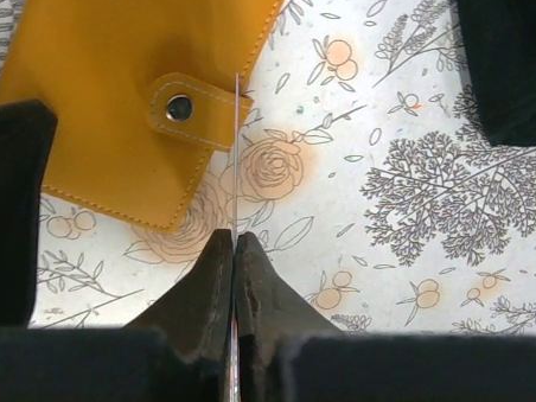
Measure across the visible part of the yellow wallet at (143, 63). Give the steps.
True size: about 8.2 cm
Edge pixels: (20, 20), (249, 100)
Size in the image = sqrt((249 - 20)^2 + (100 - 20)^2) = 243 px
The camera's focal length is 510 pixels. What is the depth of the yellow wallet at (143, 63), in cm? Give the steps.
Depth = focal length * true size / size in the image = 510 * 8.2 / 243 = 17.2 cm
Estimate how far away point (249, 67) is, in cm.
18.3
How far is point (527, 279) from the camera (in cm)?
24.0
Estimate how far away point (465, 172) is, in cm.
22.0
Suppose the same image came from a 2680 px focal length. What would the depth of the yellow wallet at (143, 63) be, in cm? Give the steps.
Depth = focal length * true size / size in the image = 2680 * 8.2 / 243 = 90.4 cm
